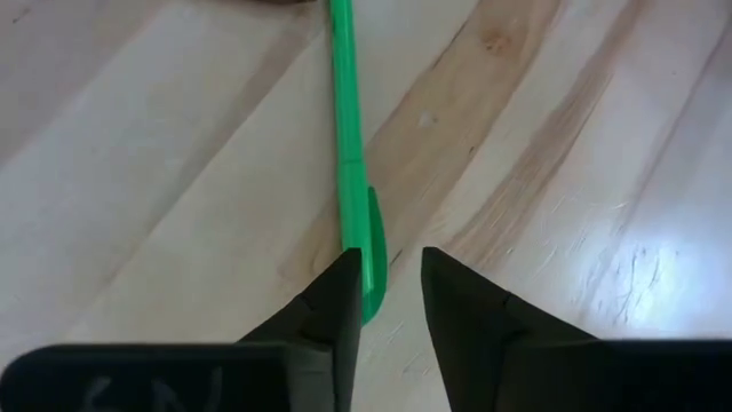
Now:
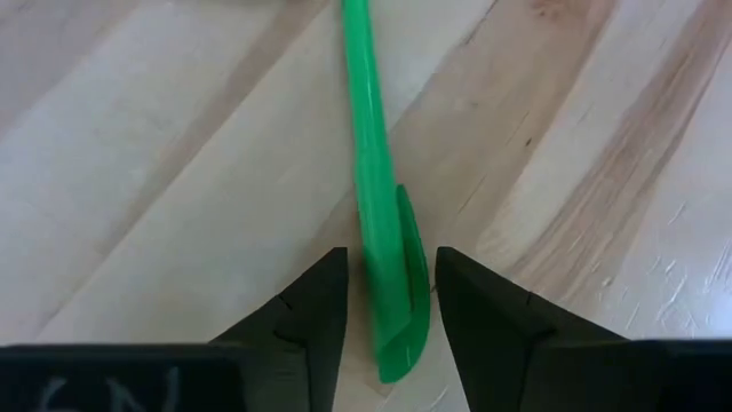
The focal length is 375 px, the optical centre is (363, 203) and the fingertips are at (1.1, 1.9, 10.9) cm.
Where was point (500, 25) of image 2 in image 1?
[458, 55]
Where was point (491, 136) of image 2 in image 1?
[444, 145]
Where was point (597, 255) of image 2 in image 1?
[506, 232]
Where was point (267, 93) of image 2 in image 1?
[278, 102]
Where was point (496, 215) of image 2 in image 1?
[442, 205]
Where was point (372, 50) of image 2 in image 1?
[355, 77]
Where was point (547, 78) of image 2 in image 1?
[488, 100]
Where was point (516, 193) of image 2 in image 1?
[457, 189]
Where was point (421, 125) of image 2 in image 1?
[393, 136]
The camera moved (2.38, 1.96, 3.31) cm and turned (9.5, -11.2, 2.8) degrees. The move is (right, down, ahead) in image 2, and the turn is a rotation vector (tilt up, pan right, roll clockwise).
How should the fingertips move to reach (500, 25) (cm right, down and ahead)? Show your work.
Match in image 1: (458, 55)
Lens distortion: small
Corrected for the turn = (458, 55) rotated by (-9.5, 11.2, -2.8) degrees = (528, 109)
Shift in y = 109 - 25 = 84 px
Pixels from centre = 109 - 203 = -94 px
Depth = (focal length * move down - pixels from centre * move ahead) / shift = (375 * 1.96 - (-94) * 3.31) / 84 = (735 - (-311.14)) / 84 = 1046.14 / 84 = 12.5 cm
Right of the camera = (x - centre x) * depth / focal length = (500 - 363) * 12.5 / 375 = 4.6 cm
Down from the camera = (y - centre y) * depth / focal length = (25 - 203) * 12.5 / 375 = -5.9 cm
Offset = (right, down, depth) - fingertips = (4.6, -5.9, 12.5) - (1.1, 1.9, 10.9) = (3.5, -7.8, 1.6) cm
Between the fingers? no
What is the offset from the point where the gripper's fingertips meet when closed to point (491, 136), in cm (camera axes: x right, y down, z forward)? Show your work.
Match in image 1: (444, 145)
Lens distortion: small
Corrected for the turn = (444, 145) rotated by (-9.5, 11.2, -2.8) degrees = (522, 200)
Shift in y = 200 - 136 = 64 px
Pixels from centre = 200 - 203 = -3 px
Depth = (focal length * move down - pixels from centre * move ahead) / shift = (375 * 1.96 - (-3) * 3.31) / 64 = (735 - (-9.93)) / 64 = 744.93 / 64 = 11.6 cm
Right of the camera = (x - centre x) * depth / focal length = (491 - 363) * 11.6 / 375 = 4.0 cm
Down from the camera = (y - centre y) * depth / focal length = (136 - 203) * 11.6 / 375 = -2.1 cm
Offset = (right, down, depth) - fingertips = (4.0, -2.1, 11.6) - (1.1, 1.9, 10.9) = (2.9, -4.0, 0.7) cm
Between the fingers? no
